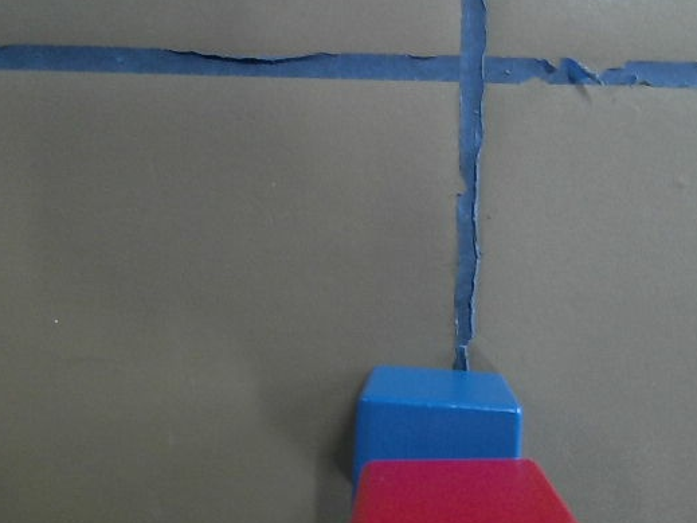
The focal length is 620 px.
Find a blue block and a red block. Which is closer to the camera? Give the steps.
Blue block: pixel (439, 412), depth ≈ 18.4 cm
Red block: pixel (466, 504), depth ≈ 14.6 cm
Depths: 14.6 < 18.4
Closer: red block
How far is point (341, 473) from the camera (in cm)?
23.4
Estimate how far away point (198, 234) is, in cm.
23.7
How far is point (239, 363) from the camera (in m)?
0.235
